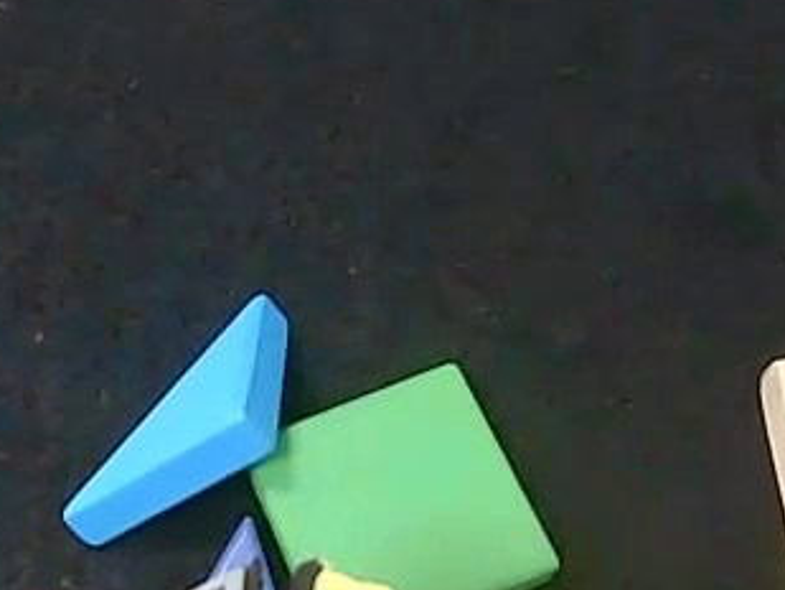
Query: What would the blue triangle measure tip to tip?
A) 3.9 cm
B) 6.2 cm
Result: A) 3.9 cm
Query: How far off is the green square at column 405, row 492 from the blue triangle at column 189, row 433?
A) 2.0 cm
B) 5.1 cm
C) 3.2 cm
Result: C) 3.2 cm
